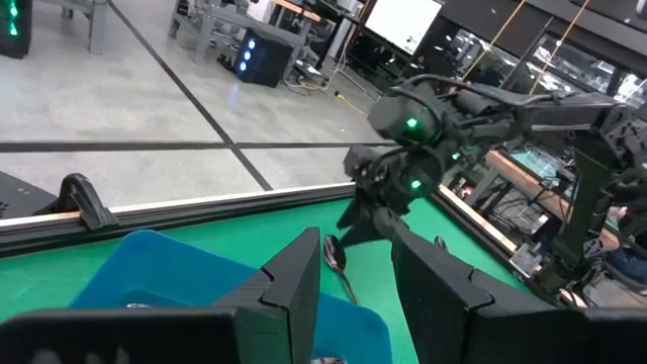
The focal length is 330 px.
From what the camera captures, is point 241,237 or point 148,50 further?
point 148,50

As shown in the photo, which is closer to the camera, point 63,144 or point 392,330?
point 392,330

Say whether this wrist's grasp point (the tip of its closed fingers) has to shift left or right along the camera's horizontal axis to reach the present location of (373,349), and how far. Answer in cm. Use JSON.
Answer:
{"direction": "right", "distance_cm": 3.8}

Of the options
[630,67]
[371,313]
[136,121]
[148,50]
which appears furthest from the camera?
[630,67]

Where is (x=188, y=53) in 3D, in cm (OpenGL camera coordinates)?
(-131.1, 125.2, -308.4)

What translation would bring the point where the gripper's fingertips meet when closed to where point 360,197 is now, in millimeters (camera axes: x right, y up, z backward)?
(35, 2, -338)

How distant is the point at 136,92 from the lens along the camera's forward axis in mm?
2131

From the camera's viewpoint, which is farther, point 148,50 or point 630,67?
point 630,67

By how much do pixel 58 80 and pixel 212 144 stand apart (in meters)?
0.904

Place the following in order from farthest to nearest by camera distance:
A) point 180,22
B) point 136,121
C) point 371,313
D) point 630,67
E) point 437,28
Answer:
1. point 437,28
2. point 630,67
3. point 180,22
4. point 136,121
5. point 371,313

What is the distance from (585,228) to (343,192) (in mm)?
442

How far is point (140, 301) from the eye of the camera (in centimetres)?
29.3

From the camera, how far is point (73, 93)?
180.9 cm

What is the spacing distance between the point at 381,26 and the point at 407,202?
5322 mm

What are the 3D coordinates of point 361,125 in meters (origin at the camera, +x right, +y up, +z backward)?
(0.397, 0.683, -3.779)

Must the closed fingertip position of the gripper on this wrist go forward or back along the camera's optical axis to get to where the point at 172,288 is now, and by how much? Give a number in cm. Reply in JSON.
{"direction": "forward", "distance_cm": 19.5}

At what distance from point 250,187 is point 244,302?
1.896 metres

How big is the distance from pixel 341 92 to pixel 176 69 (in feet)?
7.736

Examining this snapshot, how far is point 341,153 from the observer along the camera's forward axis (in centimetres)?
293.2

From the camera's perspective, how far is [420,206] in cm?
77.0

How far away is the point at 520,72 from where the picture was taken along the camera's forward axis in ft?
13.872

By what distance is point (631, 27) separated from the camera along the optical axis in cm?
364.0

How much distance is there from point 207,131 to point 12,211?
64.46 inches

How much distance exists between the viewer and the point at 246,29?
10.543ft

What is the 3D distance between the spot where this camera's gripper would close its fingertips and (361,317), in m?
0.256

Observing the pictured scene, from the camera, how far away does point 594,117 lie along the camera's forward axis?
0.420m

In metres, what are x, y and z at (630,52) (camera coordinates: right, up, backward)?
(3.430, 1.505, -3.674)
